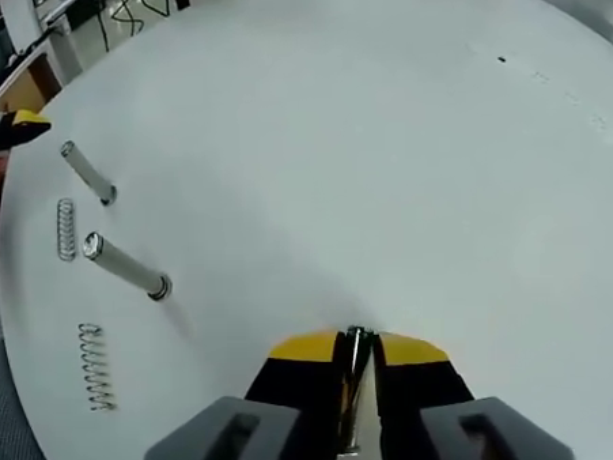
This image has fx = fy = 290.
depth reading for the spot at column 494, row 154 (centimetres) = 17.3
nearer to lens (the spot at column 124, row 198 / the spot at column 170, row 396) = spot at column 170, row 396
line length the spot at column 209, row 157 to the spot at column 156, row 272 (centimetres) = 9.2
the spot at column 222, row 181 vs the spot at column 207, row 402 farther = spot at column 222, row 181
